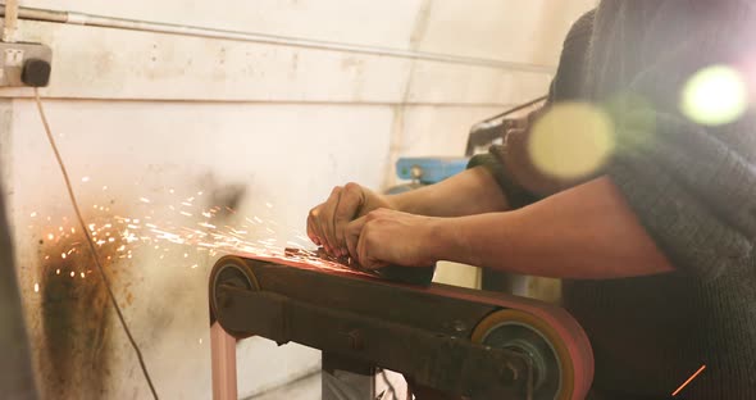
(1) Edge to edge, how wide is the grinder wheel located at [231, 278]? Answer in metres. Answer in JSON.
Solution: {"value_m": 0.052}
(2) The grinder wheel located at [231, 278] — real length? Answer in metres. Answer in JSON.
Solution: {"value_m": 0.075}
